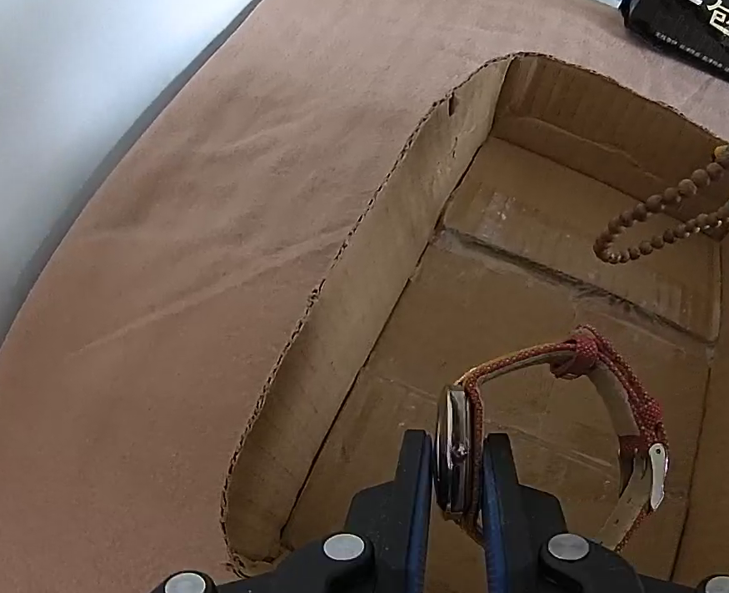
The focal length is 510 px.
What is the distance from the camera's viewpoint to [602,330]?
0.22 m

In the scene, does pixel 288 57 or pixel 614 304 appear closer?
pixel 614 304

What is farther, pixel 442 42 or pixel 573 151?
pixel 442 42

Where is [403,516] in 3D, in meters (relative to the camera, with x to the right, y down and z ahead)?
(0.006, 0.038, 0.084)

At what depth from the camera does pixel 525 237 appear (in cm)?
24.0

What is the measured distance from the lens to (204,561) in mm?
173

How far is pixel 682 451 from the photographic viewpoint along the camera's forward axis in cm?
18.8

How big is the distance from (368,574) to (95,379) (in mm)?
183

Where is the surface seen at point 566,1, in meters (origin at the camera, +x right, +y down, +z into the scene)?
(0.169, -0.268, 0.381)

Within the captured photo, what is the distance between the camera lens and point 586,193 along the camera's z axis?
0.850 feet

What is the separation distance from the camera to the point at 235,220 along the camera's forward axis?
0.25 metres

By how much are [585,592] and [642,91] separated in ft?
1.23

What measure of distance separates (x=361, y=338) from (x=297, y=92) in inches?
7.14

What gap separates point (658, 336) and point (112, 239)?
0.28 m

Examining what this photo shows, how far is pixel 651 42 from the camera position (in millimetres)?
359

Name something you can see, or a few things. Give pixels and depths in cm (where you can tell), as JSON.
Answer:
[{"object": "open cardboard box", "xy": [367, 258], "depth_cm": 18.6}, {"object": "watch", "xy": [567, 425], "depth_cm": 19.6}, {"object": "beads", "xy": [676, 208]}, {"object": "pink blanket", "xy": [159, 258], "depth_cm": 24.0}]

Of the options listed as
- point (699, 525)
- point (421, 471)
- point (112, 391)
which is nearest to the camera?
point (421, 471)

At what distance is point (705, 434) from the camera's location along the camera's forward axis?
0.617 ft
